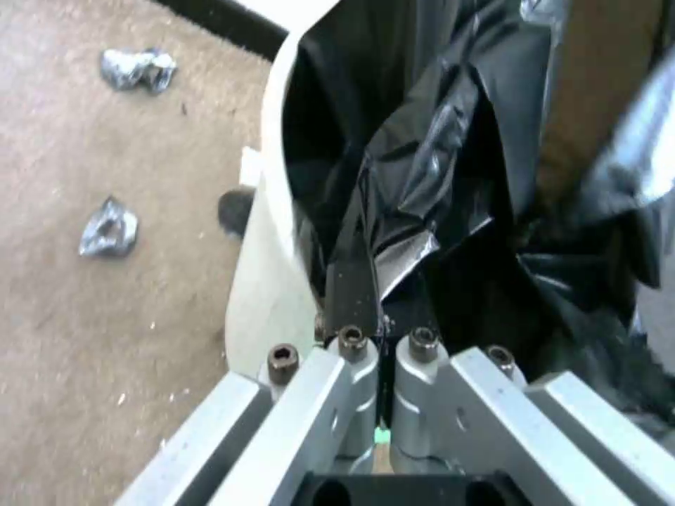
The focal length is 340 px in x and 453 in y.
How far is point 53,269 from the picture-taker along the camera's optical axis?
0.281 metres

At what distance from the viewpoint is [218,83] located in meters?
0.444

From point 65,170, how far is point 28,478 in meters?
0.196

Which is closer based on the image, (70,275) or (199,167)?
(70,275)

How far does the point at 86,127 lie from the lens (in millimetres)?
338

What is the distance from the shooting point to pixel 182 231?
1.139ft

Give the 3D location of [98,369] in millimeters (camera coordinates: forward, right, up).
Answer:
(273, -191, -69)

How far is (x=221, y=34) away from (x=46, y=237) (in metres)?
0.322

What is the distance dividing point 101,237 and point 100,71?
155 mm

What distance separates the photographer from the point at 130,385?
0.918 feet

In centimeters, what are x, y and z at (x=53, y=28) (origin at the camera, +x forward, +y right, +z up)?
(35.9, -29.9, 18.0)

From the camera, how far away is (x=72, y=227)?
0.982 feet

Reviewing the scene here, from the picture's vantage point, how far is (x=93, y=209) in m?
0.313

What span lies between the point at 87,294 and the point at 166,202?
9.8cm

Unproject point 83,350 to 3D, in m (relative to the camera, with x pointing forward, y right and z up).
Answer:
(0.273, -0.203, -0.058)

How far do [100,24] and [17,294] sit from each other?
0.837ft

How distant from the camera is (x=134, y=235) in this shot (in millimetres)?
323

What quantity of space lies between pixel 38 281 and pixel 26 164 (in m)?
0.087

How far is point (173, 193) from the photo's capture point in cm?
35.6

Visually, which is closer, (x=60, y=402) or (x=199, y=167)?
(x=60, y=402)
